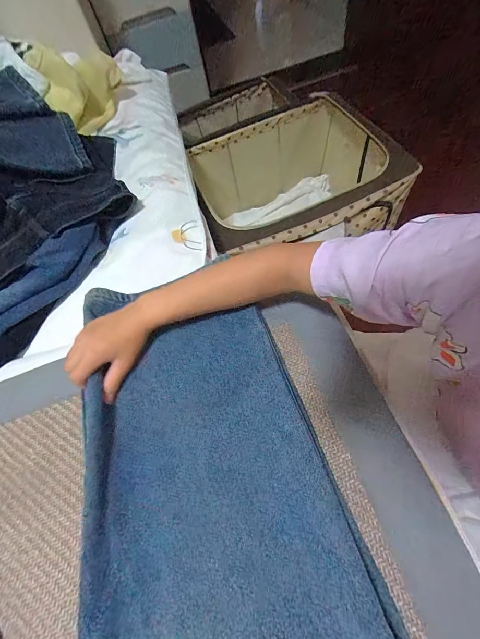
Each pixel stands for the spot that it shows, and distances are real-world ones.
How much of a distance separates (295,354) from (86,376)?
0.751 feet

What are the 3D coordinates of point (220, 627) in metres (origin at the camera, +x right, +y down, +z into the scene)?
(-0.015, 0.241, 0.233)

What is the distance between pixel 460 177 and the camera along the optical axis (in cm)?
69.8

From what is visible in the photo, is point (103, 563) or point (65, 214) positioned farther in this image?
point (65, 214)

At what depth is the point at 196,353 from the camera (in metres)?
0.345

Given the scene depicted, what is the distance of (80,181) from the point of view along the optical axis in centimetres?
51.2

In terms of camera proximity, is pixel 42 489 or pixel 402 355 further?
pixel 402 355

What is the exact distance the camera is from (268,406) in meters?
0.297

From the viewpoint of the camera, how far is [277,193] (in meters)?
1.093

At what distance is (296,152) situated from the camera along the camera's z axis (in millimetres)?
986

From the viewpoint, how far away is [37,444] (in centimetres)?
34.0

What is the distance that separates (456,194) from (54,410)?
0.935 metres

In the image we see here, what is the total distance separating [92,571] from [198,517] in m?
0.091

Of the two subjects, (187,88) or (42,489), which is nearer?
(42,489)

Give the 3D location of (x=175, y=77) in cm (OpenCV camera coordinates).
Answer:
(-24.6, -91.6, 112.7)

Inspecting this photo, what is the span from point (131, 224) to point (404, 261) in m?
0.444

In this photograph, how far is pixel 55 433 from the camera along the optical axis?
1.128 ft

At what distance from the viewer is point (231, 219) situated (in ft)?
3.547

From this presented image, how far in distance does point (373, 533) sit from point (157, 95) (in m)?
0.992

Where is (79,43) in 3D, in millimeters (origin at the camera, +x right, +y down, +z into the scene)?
(-464, -800, 863)

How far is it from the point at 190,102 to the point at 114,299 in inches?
48.11

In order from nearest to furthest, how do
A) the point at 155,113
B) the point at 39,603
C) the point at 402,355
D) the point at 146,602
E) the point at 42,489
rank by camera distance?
1. the point at 146,602
2. the point at 39,603
3. the point at 42,489
4. the point at 402,355
5. the point at 155,113

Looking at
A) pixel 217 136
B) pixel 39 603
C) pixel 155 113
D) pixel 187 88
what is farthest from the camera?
pixel 187 88
